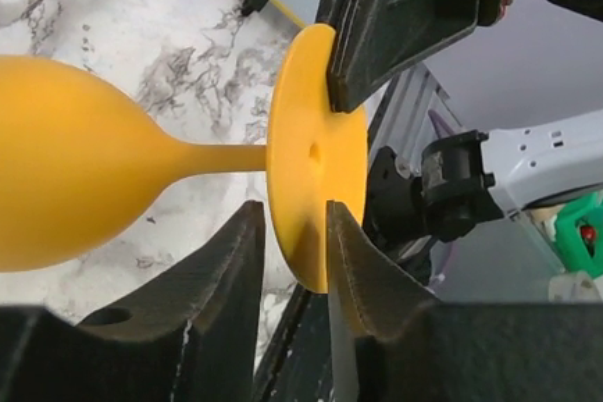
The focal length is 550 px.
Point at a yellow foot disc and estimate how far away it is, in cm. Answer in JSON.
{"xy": [317, 145], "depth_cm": 15.5}
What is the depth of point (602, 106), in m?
0.778
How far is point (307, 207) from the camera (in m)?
0.144
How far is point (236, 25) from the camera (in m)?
0.553
